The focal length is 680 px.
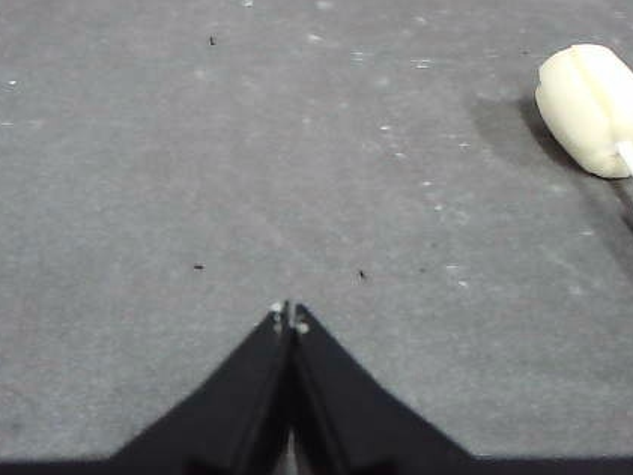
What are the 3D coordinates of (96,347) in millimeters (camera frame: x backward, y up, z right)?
(-257, -41, -82)

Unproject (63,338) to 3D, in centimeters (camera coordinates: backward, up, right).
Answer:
(-25.9, -3.8, -9.6)

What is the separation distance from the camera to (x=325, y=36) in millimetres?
492

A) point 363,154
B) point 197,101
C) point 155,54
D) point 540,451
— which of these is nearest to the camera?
point 540,451

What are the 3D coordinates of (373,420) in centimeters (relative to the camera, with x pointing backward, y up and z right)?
(-8.9, -2.3, 0.7)

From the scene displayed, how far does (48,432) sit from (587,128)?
0.972ft

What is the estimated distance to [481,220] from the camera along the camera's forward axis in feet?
1.110

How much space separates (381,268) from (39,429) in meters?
0.151

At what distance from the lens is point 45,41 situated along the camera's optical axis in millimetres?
449

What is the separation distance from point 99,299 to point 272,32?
11.19 inches

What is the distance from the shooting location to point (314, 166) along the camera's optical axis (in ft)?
1.188

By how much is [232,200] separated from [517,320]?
0.466ft

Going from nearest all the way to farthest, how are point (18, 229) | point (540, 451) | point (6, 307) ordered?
point (540, 451)
point (6, 307)
point (18, 229)

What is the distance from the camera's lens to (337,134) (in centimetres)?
38.9

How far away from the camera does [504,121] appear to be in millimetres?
417

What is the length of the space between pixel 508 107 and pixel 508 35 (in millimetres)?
118

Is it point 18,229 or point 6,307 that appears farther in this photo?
point 18,229

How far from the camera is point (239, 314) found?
276 millimetres

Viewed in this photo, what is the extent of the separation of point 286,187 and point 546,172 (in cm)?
14.4

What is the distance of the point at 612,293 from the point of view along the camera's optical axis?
30.7 cm

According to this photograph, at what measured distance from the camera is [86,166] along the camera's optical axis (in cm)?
34.4

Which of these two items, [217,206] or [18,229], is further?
[217,206]

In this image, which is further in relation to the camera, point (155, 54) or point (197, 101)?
point (155, 54)
